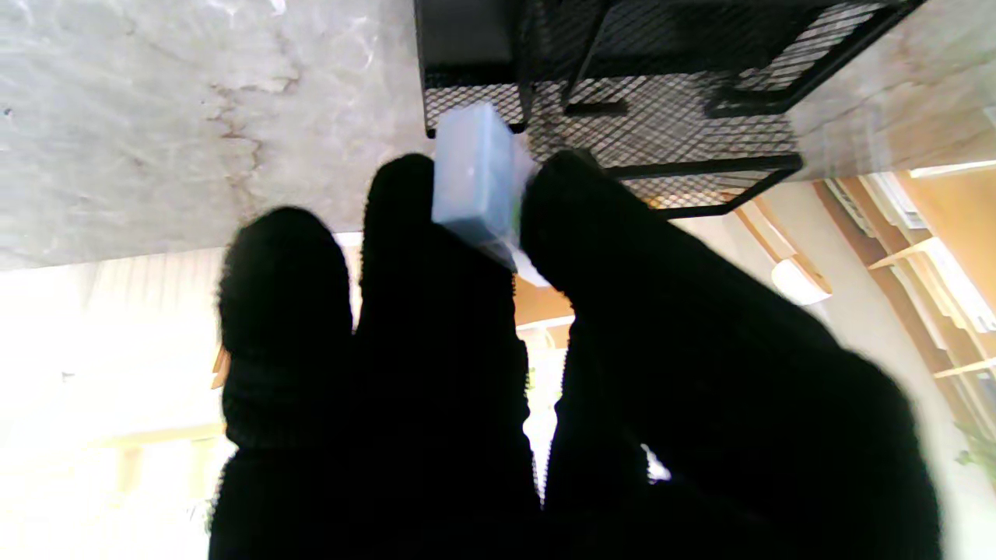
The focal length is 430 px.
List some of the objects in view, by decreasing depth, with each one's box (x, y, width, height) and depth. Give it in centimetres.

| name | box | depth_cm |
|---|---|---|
| wooden bookshelf | [895, 169, 101, 137] | 46.6 |
| wooden bookshelf | [814, 173, 182, 266] | 43.1 |

